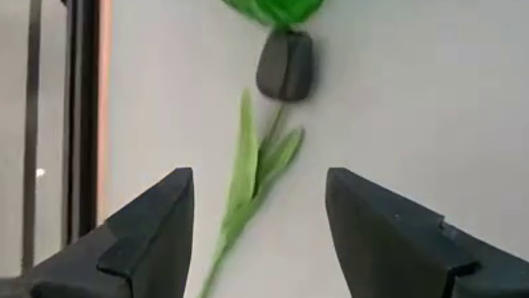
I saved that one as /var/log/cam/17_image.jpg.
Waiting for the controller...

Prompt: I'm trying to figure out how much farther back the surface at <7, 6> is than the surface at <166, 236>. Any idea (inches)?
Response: 69.5 inches.

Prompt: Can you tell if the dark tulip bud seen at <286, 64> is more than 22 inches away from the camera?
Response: No.

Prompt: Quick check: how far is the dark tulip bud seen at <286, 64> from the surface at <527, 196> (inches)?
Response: 5.7 inches.

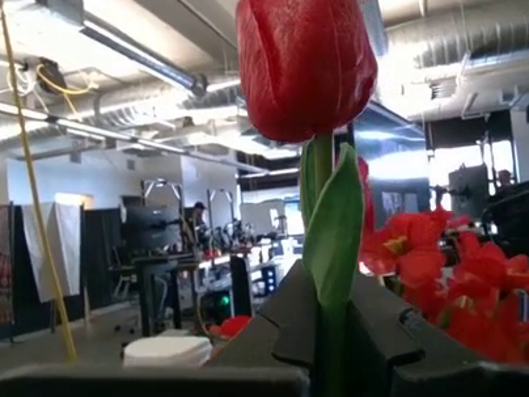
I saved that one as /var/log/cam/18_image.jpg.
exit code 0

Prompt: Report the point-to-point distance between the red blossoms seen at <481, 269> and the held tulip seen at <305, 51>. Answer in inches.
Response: 4.8 inches.

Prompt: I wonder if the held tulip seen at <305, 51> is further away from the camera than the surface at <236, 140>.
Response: No.

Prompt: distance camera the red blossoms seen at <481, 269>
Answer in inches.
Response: 6.5 inches.

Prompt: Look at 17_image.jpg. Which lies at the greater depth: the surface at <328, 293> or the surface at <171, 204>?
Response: The surface at <328, 293>.

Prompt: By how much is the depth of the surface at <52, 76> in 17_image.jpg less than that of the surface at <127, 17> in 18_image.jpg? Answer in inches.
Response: 77.1 inches.

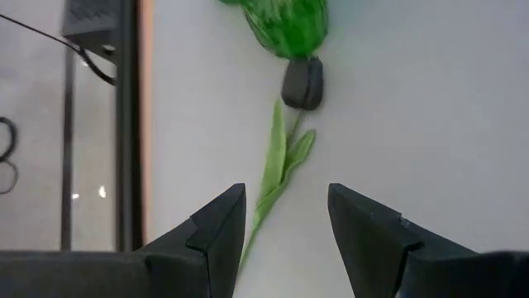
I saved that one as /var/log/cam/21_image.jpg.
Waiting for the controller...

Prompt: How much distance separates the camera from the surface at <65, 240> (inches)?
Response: 58.0 inches.

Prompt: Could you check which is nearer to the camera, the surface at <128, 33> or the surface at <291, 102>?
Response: The surface at <291, 102>.

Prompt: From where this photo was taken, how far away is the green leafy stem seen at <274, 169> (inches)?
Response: 9.5 inches.

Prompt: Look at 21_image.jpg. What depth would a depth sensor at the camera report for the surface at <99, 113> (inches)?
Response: 60.0 inches.

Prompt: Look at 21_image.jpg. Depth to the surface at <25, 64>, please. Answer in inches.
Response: 68.6 inches.

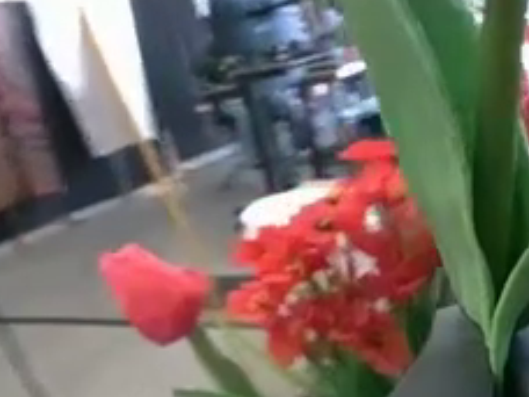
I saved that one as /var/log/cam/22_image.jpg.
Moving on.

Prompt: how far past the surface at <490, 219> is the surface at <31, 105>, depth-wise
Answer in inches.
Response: 213.3 inches.

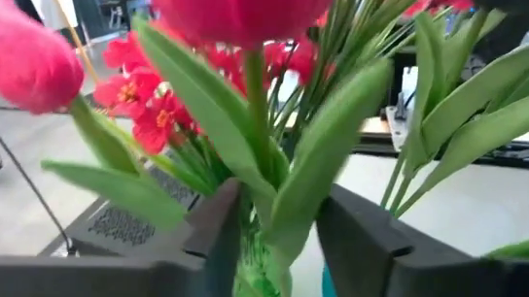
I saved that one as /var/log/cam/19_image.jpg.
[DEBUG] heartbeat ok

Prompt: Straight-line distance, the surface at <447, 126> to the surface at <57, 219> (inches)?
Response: 88.0 inches.

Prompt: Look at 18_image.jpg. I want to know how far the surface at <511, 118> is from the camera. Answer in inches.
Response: 204.7 inches.

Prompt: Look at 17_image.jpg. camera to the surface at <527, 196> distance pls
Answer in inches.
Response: 9.3 inches.

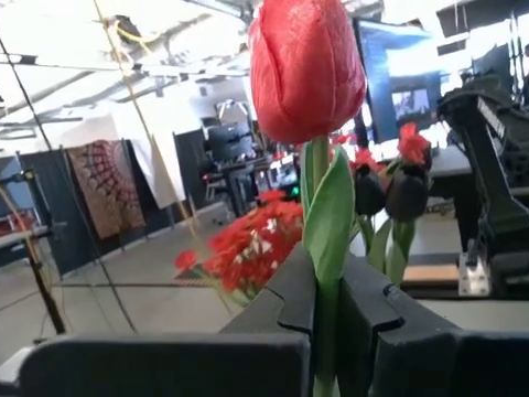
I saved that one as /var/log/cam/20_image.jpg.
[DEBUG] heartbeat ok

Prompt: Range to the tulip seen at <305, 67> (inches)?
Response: 3.3 inches.

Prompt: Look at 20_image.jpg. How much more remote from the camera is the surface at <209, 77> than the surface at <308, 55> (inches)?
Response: 208.2 inches.

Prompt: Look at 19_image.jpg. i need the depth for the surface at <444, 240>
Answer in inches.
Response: 16.1 inches.

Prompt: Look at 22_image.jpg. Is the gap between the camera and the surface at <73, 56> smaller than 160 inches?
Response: No.

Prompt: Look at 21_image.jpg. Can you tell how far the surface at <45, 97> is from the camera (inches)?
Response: 65.0 inches.

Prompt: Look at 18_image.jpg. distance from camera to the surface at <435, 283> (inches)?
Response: 6.3 inches.

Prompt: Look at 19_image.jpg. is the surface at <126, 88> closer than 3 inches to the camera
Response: No.

